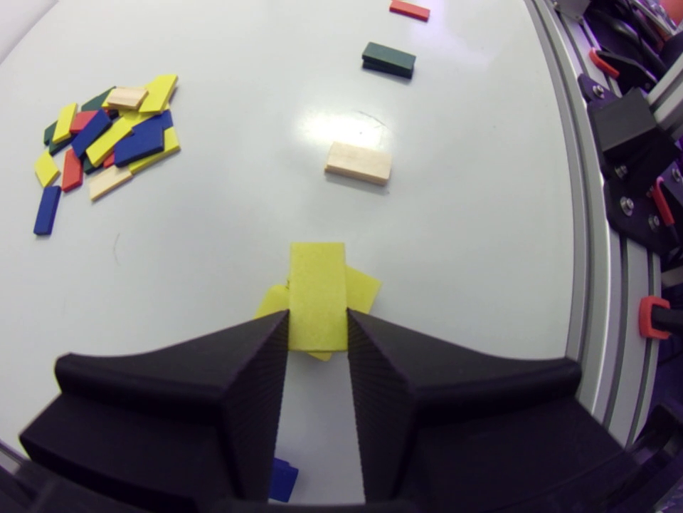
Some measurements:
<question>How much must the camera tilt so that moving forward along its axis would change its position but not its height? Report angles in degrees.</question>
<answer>74</answer>
